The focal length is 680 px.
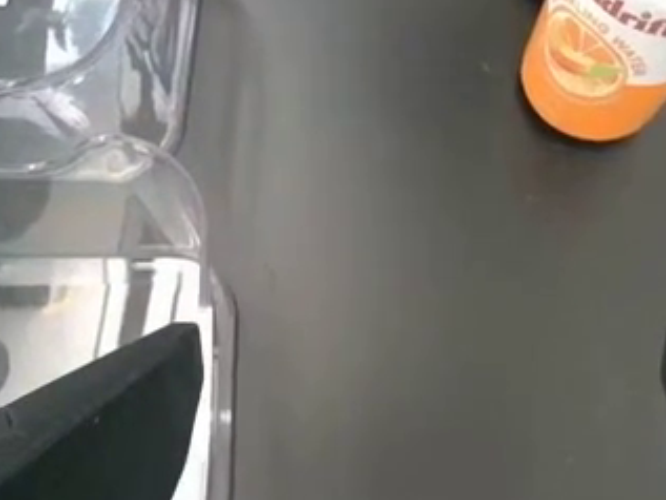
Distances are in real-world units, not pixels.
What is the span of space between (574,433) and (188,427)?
20.9 centimetres

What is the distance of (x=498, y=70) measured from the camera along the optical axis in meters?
0.312

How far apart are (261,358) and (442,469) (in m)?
0.085

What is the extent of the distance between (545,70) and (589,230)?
2.82 inches

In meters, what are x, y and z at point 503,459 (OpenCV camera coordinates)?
(0.068, 0.084, 0.269)

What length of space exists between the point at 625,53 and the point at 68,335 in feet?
0.798

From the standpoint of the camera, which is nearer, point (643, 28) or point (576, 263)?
point (643, 28)

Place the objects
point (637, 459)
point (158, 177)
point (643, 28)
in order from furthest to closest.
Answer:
point (158, 177), point (637, 459), point (643, 28)

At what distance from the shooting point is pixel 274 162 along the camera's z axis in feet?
0.998

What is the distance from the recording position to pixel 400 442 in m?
0.272

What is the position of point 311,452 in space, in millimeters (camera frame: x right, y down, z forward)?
(-8, 81, 272)

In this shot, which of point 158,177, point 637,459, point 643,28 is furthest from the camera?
point 158,177

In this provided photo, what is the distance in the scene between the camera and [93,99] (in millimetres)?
243

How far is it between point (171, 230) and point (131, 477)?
219mm

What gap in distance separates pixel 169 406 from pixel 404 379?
0.191 m

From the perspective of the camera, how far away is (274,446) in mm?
274

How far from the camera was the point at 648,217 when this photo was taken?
0.291 metres

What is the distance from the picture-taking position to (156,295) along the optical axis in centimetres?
28.9

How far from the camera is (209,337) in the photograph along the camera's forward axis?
0.283m

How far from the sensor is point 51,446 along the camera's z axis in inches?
2.79

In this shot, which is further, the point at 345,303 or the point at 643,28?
the point at 345,303

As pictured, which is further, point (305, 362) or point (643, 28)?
point (305, 362)

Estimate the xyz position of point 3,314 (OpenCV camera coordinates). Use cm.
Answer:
(-13.6, 2.7, 29.1)
